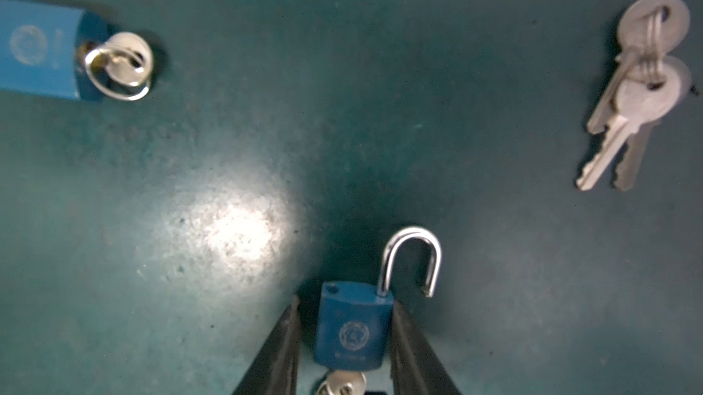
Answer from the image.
(1) With y measured upward from the image's bottom edge, which of the key at (128,60) or the blue padlock at (352,328) comes first when sorting by y descending? Answer in JSON.
Solution: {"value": "the key"}
(2) Quick one, camera's view: which side of the key at (128,60) is farther from the gripper, left or right? Answer in JSON.
Solution: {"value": "left"}
(3) If you rotated this photo by 180 degrees, would the key at (128,60) be the higher of the two, compared with the blue padlock at (352,328)? Answer in JSON.
Solution: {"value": "no"}
(4) If a gripper meant to grasp the leftmost of the key at (128,60) or the blue padlock at (352,328) in the image slipped onto the other one, which did it end up grasping? Answer in JSON.
Solution: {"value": "the blue padlock"}
